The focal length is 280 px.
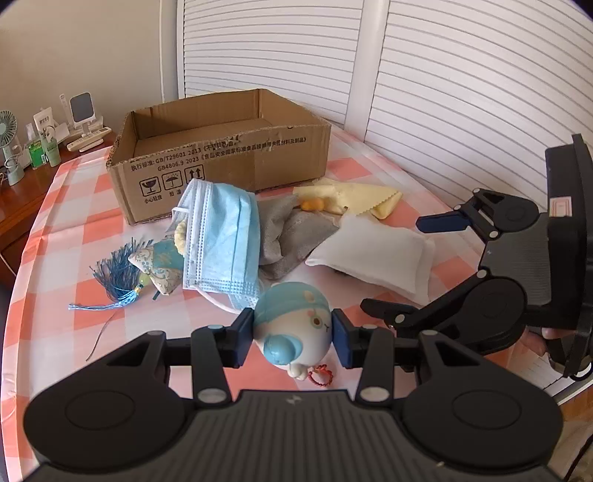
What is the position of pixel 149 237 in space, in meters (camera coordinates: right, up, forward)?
(-0.150, 0.013, 0.260)

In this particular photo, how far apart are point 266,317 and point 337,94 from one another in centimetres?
55.7

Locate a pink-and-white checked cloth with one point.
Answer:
(55, 296)

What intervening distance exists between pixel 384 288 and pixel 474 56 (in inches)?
15.83

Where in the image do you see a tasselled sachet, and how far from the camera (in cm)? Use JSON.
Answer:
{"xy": [155, 267], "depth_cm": 20.0}

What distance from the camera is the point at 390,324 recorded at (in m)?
0.175

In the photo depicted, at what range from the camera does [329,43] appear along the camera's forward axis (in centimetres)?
46.7

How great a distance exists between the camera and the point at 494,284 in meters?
0.134

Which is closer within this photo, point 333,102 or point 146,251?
point 146,251

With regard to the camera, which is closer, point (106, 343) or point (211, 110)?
point (106, 343)

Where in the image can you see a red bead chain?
[322, 376]

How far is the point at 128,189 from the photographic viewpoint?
0.774ft

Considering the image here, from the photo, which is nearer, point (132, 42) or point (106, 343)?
point (106, 343)

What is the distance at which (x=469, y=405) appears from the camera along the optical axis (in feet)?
0.158

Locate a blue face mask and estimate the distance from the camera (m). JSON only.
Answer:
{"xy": [222, 244], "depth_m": 0.208}

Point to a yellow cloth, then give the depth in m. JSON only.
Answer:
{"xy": [355, 198], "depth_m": 0.283}

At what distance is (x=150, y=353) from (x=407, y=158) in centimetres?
52.0

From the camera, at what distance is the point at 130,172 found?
225 mm

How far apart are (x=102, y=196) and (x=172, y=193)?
5.58 inches

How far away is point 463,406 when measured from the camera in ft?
0.159

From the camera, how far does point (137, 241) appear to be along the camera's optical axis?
254 millimetres

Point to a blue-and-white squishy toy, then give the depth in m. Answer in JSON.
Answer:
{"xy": [292, 326], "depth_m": 0.125}

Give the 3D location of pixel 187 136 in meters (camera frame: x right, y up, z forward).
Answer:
(-0.181, 0.193, 0.420)
